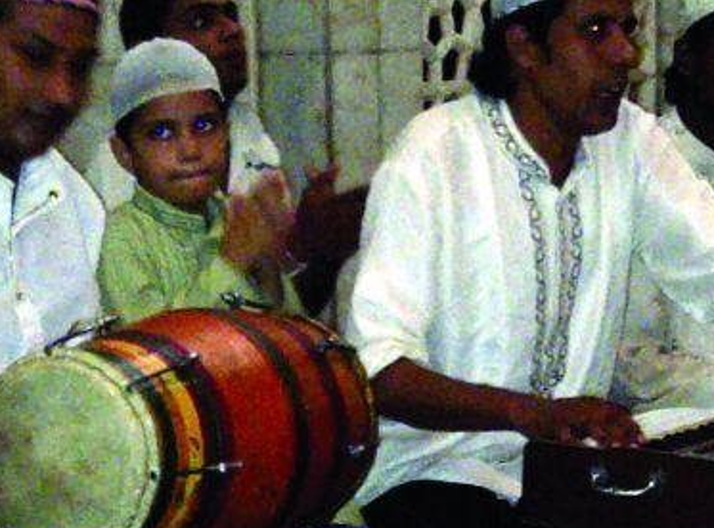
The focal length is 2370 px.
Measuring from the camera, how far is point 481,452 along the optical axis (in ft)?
15.0

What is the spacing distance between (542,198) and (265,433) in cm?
105

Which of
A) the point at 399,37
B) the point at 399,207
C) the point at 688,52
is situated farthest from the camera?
the point at 399,37

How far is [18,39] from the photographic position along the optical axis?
12.3 feet

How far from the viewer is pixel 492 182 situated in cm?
454

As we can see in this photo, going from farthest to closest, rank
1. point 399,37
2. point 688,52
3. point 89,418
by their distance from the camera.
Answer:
point 399,37 > point 688,52 > point 89,418

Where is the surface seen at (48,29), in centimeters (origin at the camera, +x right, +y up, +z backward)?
(-49, 37, -376)

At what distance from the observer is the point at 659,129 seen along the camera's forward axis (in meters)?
4.85

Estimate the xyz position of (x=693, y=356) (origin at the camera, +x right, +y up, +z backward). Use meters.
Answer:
(0.76, -0.21, -5.38)

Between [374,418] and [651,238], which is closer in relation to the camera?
[374,418]

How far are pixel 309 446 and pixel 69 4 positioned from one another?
2.63 ft

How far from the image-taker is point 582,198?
4626 mm

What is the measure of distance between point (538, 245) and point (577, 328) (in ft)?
0.64

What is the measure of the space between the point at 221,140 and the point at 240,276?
1.88 ft

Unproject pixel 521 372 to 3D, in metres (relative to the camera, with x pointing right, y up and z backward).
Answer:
(0.32, -0.21, -4.57)

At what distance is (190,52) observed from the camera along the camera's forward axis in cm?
487

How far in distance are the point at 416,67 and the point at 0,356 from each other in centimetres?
405

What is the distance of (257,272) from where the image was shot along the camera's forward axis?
14.4 ft

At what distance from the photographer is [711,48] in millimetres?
5538

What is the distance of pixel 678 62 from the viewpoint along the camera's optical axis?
559cm

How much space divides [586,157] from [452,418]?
730mm

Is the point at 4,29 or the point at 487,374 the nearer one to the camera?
the point at 4,29
